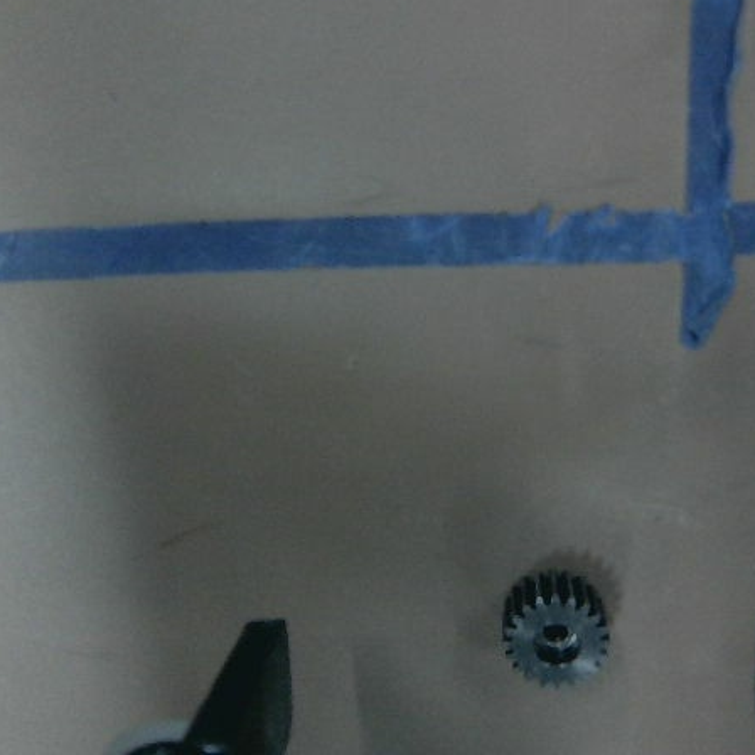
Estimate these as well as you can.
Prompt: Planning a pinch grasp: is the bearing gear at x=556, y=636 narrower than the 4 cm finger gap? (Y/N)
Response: Y

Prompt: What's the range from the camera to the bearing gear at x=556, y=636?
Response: 0.165 m

